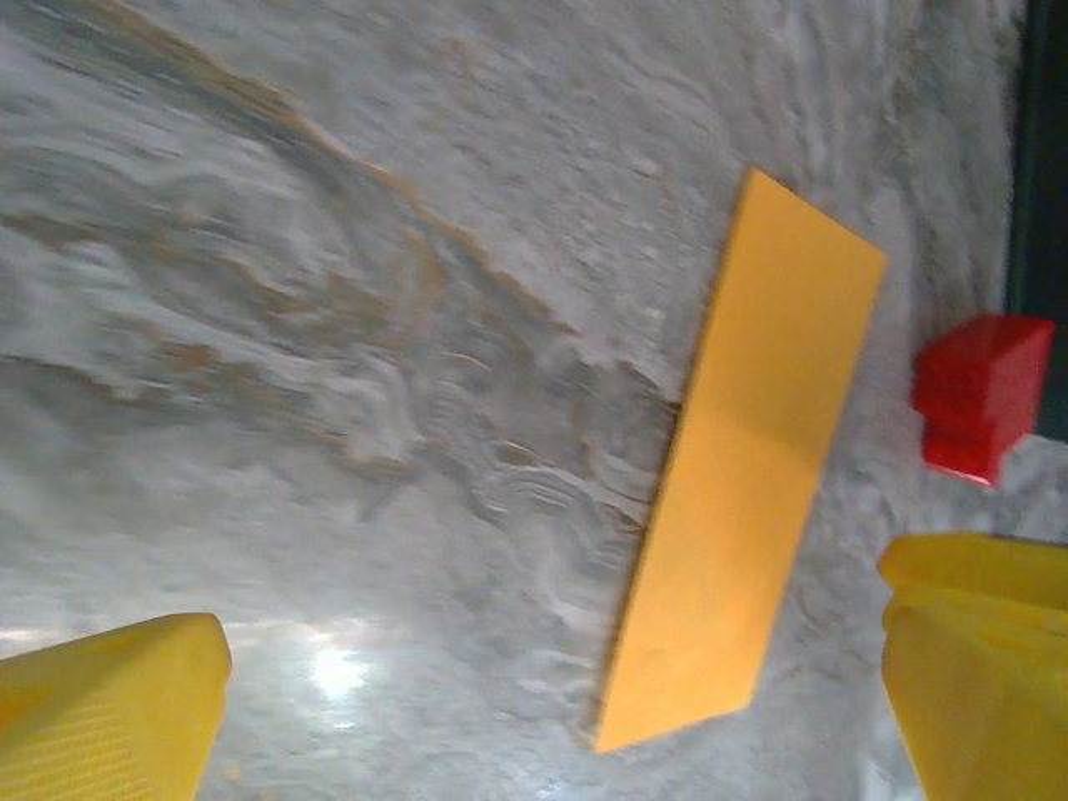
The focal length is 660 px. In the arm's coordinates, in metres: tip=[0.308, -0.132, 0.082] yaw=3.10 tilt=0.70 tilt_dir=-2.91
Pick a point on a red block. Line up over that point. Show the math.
Red block: at (977, 392)
Spot straight below the gripper: (352, 494)
Error right in the picture: about 0.284 m
Error up in the picture: about -0.019 m (measured parallel to the ground, though from here the point appears above the landing spot)
Picture right, in the arm's axes = (cos(yaw), sin(yaw)) = (cos(3.10), sin(3.10)) = (-0.999, 0.042)
Picture up, in the arm's axes = (-sin(yaw), cos(yaw)) = (-0.042, -0.999)
Move = error right * picture right + error up * picture up = 0.284 * (-0.999, 0.042) + (-0.019) * (-0.042, -0.999) = (-0.283, 0.031) m
Target = tip + move = (0.308, -0.132) + (-0.283, 0.031) = (0.025, -0.101) m
Length of the move = sqrt((-0.283)^2 + 0.031^2) = 0.285 m
Lined up before the move (within 0.02 m)? 0.285 >= 0.02, so no
